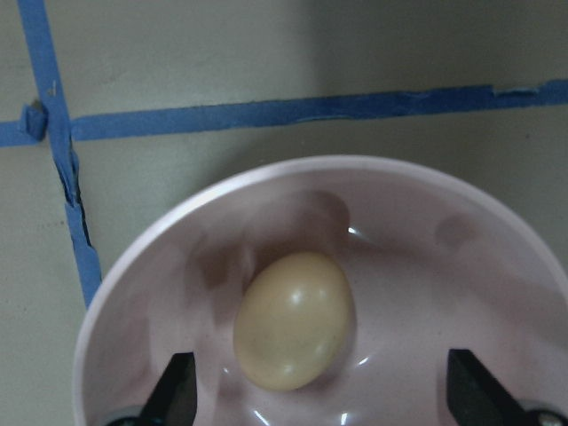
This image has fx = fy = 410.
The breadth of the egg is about 4 cm.
